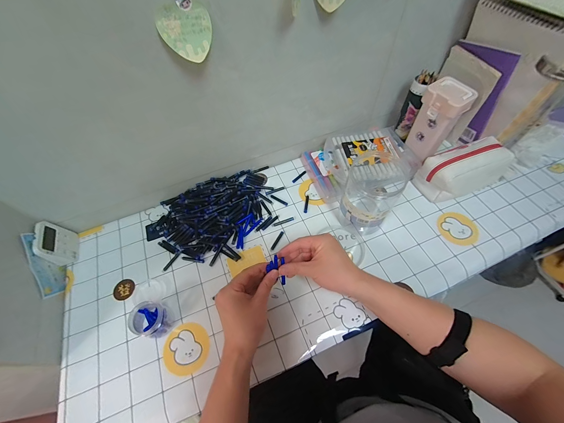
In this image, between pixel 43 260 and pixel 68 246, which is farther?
pixel 68 246

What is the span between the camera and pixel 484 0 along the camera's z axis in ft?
1.581

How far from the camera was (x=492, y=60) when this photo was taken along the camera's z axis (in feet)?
1.653

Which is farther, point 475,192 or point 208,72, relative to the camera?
point 475,192

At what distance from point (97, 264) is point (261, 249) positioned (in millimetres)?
343

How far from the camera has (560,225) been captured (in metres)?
0.542

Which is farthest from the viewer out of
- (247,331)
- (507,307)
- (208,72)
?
(507,307)

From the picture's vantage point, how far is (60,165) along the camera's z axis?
0.443 meters

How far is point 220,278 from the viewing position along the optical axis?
0.486 metres

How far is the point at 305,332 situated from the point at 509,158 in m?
0.592

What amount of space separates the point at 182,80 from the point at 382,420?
0.604m

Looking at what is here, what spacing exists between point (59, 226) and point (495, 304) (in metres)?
2.041

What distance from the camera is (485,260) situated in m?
0.500

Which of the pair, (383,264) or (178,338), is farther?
(383,264)

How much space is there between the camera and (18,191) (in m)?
0.440

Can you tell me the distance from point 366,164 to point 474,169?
0.229 m

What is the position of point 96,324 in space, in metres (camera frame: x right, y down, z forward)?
(-0.338, 0.207, 0.448)

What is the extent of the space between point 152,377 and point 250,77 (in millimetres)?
533

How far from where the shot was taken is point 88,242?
54.2 centimetres

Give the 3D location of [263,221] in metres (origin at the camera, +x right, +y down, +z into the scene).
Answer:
(-0.041, 0.022, 0.553)

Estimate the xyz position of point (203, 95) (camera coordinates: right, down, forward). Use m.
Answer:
(-0.135, -0.200, 0.424)

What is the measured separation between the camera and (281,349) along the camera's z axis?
1.376ft

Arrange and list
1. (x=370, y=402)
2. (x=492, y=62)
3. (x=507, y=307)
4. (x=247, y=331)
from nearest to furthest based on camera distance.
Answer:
(x=247, y=331)
(x=370, y=402)
(x=492, y=62)
(x=507, y=307)
